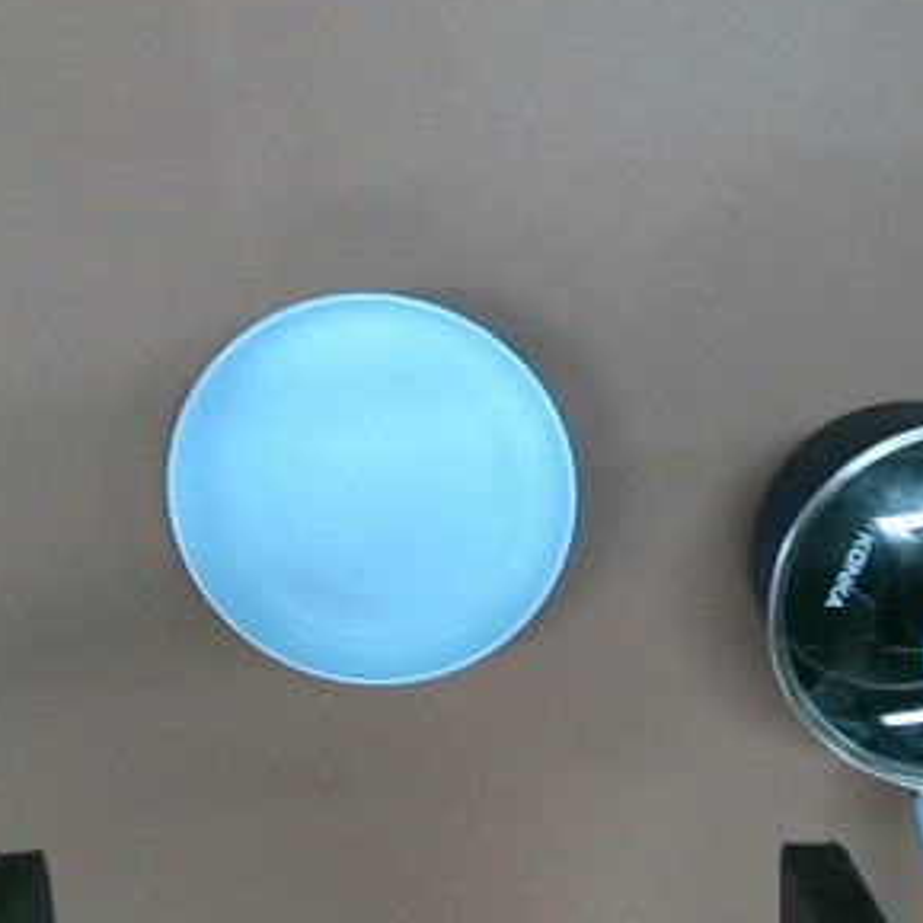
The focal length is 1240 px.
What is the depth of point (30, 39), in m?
0.590
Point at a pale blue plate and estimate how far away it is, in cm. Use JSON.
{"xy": [375, 471], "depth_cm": 62.0}
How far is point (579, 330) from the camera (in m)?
0.615
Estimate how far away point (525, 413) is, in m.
0.601
